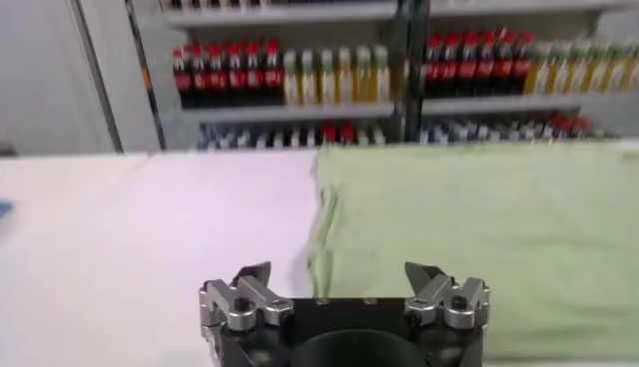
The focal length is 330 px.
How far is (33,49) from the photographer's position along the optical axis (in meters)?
1.815

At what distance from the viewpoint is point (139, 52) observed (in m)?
1.192

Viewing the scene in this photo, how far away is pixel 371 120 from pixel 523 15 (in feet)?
2.217

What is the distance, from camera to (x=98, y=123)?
2046 mm

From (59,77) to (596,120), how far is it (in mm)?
2756

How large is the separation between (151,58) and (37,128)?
1.375 metres

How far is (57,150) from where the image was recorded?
2.139 metres

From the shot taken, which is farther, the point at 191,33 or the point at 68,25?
the point at 68,25

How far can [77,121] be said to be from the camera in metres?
2.033

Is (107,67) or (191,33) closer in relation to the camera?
(191,33)

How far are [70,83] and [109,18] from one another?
0.468 m

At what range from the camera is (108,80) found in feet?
6.349

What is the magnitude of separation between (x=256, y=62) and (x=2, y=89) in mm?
1728

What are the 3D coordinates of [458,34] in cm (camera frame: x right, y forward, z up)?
(52.8, 124.3, 58.7)

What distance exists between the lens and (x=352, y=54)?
1.279m

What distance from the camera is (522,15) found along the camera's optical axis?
4.020ft

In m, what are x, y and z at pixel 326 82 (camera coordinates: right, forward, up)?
(0.027, 1.266, 0.409)

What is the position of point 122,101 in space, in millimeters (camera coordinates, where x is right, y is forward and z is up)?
(-1207, 1997, 535)

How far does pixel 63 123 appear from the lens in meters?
2.039

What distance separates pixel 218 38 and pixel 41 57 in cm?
131.6
